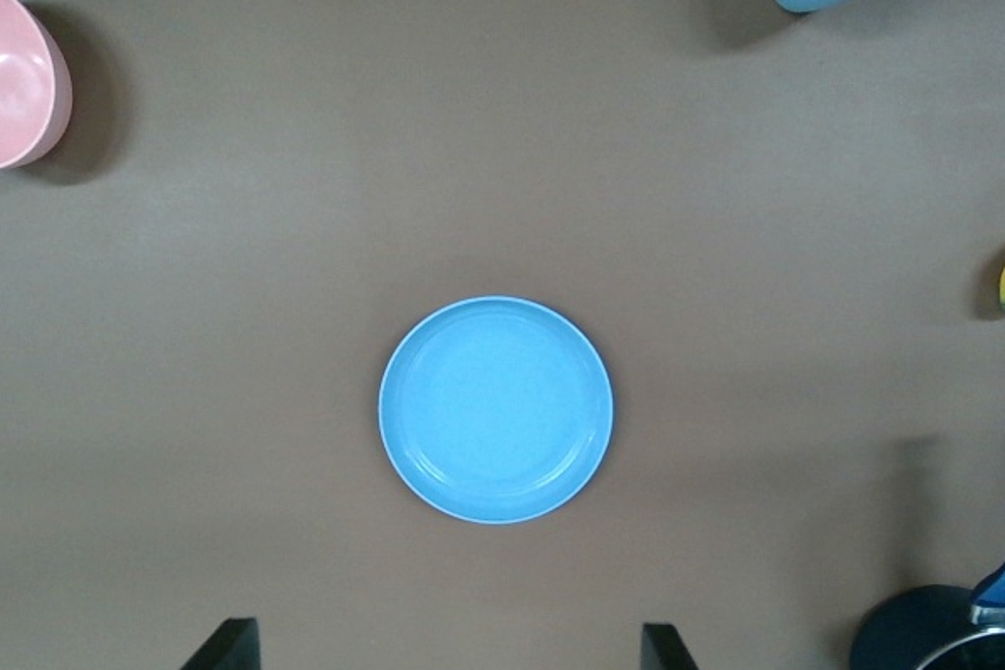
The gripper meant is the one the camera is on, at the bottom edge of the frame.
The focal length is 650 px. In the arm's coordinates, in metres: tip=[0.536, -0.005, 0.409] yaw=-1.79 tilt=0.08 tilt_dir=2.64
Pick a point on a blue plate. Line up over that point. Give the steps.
Blue plate: pixel (497, 403)
Spot straight below the gripper: (492, 380)
Offset right in the image ≈ 0.004 m
Offset up in the image ≈ -0.022 m
Image right, in the arm's axes = (cos(yaw), sin(yaw)) = (cos(-1.79), sin(-1.79)) = (-0.217, -0.976)
Image up, in the arm's axes = (-sin(yaw), cos(yaw)) = (0.976, -0.217)
Move = offset right × image right + offset up × image up = 0.004 × (-0.217, -0.976) + (-0.022) × (0.976, -0.217) = (-0.022, 0.001) m
Goal = tip + move = (0.536, -0.005) + (-0.022, 0.001) = (0.514, -0.004) m
Length of the move = √((-0.022)² + 0.001²) = 0.022 m
Lined up before the move (within 0.02 m)? 0.022 ≥ 0.02, so no
